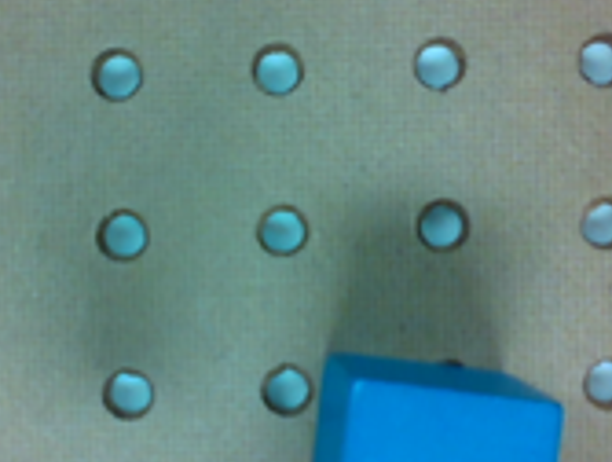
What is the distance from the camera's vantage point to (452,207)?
0.180 meters

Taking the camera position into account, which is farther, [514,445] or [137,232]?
[137,232]

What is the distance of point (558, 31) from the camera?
17.9cm

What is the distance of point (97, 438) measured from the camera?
0.176 metres

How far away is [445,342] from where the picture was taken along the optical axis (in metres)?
0.180

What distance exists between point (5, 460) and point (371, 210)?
7.0 centimetres

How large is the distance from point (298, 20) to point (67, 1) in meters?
0.036

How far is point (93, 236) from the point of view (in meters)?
0.175

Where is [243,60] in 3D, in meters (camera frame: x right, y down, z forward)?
(-0.010, -0.027, 0.176)

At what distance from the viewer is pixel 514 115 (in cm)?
17.9

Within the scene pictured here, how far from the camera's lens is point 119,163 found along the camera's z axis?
0.175m

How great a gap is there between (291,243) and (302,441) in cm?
3.1

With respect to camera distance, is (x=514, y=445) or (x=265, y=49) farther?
(x=265, y=49)

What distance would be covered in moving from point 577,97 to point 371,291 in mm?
44

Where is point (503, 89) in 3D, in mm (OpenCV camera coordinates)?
(31, -22, 179)

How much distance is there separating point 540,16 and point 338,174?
3.9cm

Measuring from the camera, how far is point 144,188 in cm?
17.5

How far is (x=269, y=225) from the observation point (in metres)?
0.179

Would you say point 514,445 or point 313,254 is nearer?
point 514,445

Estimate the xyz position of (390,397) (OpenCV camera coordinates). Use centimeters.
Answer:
(1.1, 2.2, 14.8)

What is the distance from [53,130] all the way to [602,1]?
0.088 metres
